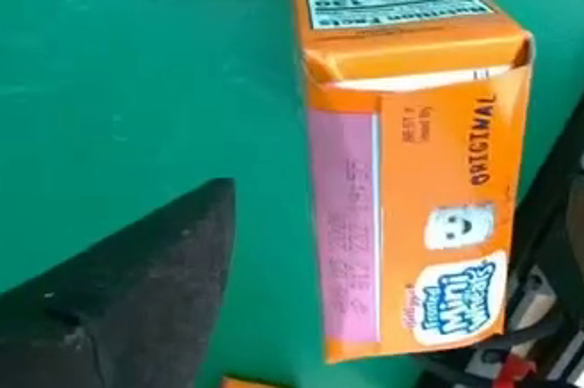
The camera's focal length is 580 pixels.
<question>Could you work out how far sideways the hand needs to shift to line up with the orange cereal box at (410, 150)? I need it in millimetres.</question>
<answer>2 to the left</answer>
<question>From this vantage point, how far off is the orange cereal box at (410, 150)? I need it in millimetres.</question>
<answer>101</answer>
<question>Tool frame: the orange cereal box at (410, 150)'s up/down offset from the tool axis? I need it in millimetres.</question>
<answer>13 up</answer>
